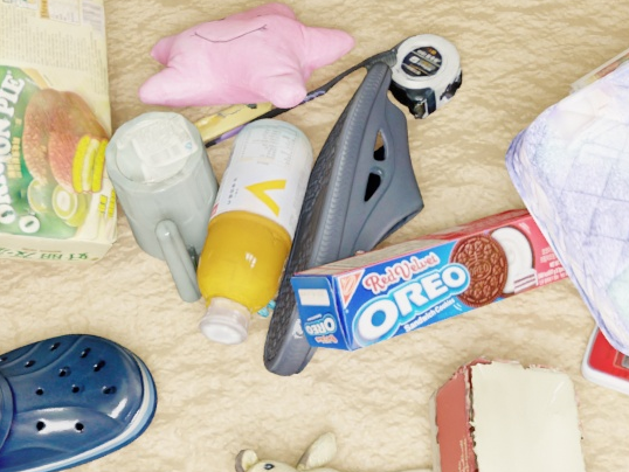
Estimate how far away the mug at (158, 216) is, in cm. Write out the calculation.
Edge pixels: (126, 121), (198, 301)
Real span ~ 15.5 cm
Span in the image = sqrt((198 - 126)**2 + (301 - 121)**2) = 194 px
Focal length ~ 1070 px
Distance = focal length * real span / span in the image = 1070 * 15.5 / 194 = 85.5 cm
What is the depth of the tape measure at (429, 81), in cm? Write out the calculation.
Edge pixels: (424, 34), (424, 118)
Real span ~ 7.4 cm
Span in the image = 118 - 34 = 84 px
Distance = focal length * real span / span in the image = 1070 * 7.4 / 84 = 94.3 cm
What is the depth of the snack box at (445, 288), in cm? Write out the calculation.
Edge pixels: (300, 321), (550, 244)
Real span ~ 18.8 cm
Span in the image = sqrt((550 - 300)**2 + (321 - 244)**2) = 262 px
Distance = focal length * real span / span in the image = 1070 * 18.8 / 262 = 76.8 cm
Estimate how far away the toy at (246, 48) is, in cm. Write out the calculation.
Edge pixels: (151, 50), (351, 50)
Real span ~ 17.7 cm
Span in the image = 351 - 151 = 200 px
Distance = focal length * real span / span in the image = 1070 * 17.7 / 200 = 94.7 cm
